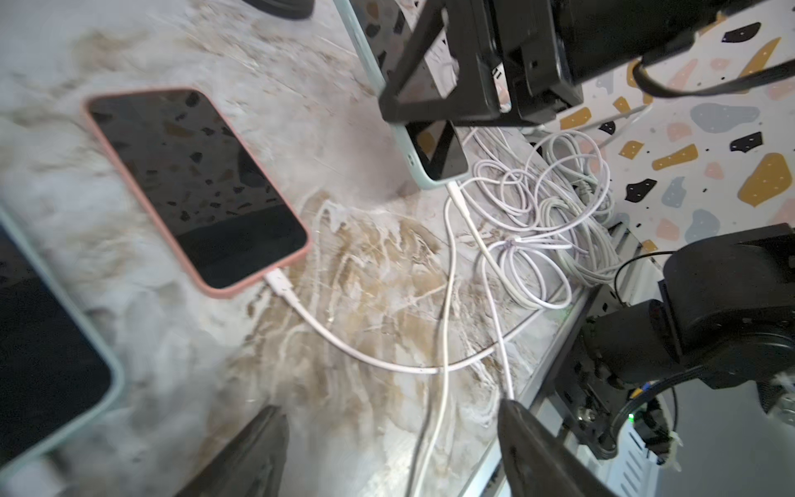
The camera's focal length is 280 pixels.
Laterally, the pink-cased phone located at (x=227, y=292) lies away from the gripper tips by 0.094 meters to the left.
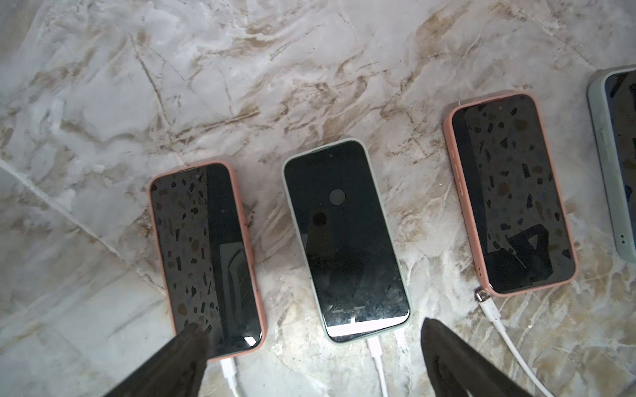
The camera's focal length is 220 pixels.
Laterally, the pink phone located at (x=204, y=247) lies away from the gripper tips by 0.089 meters to the left.
